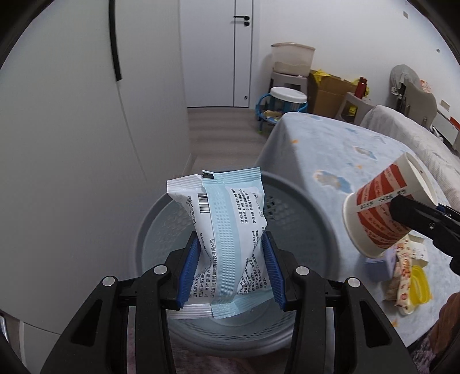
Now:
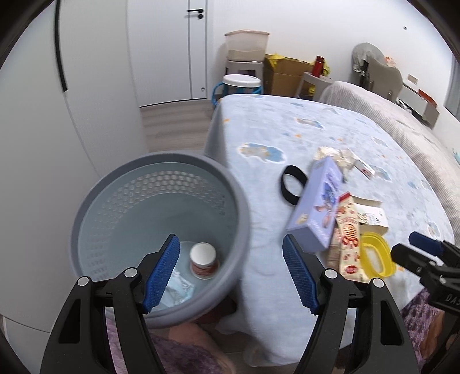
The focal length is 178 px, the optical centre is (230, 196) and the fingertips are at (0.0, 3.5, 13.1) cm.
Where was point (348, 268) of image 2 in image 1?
[402, 296]
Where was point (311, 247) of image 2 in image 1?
[380, 277]
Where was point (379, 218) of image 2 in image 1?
[423, 253]
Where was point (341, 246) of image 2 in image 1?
[401, 277]
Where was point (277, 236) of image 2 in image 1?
[354, 267]
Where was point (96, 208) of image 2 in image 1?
[162, 219]
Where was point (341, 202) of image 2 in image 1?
[400, 239]
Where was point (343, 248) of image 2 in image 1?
[401, 279]
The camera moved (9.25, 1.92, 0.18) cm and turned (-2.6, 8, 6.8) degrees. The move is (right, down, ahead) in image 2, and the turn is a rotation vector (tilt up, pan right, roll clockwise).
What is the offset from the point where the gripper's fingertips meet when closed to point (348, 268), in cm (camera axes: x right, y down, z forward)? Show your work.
Same point in image 1: (402, 296)
Lens distortion: too large to triangulate
Depth ≈ 15.2 cm
Right of the camera ≈ 13.0 cm
Down from the camera ≈ 8.0 cm
Offset = (right, down, depth) - fingertips = (13.0, 8.0, 15.2) - (0.0, 3.5, 13.1) = (13.0, 4.5, 2.1) cm
Between the fingers? no
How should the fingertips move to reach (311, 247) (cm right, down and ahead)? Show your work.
Same point in image 1: (380, 277)
Lens distortion: too large to triangulate
Depth ≈ 18.1 cm
Right of the camera ≈ 9.1 cm
Down from the camera ≈ 5.8 cm
Offset = (right, down, depth) - fingertips = (9.1, 5.8, 18.1) - (0.0, 3.5, 13.1) = (9.1, 2.3, 5.0) cm
Between the fingers? no
